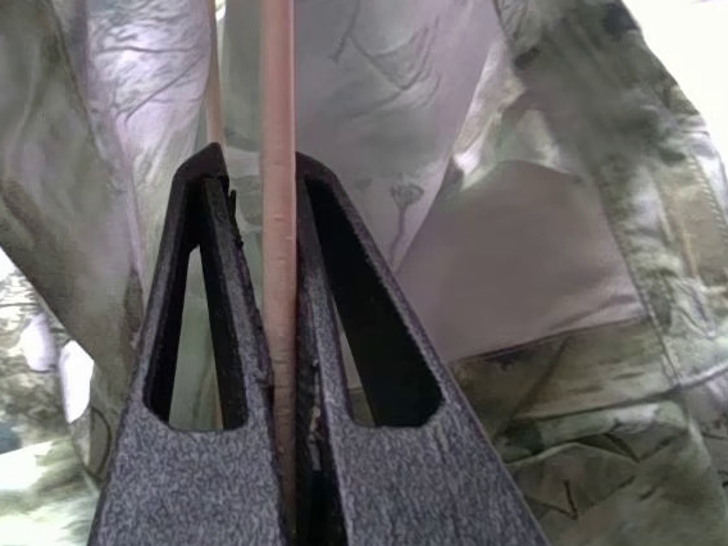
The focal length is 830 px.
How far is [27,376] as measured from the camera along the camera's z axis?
31.1 centimetres

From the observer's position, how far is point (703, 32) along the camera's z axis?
15.40 inches

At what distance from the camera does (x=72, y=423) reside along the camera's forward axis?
11.84 inches

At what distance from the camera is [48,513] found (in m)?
0.28

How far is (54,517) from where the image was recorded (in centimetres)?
28.1

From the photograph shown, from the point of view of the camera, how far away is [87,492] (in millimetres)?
290

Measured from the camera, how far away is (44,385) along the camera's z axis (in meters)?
0.31
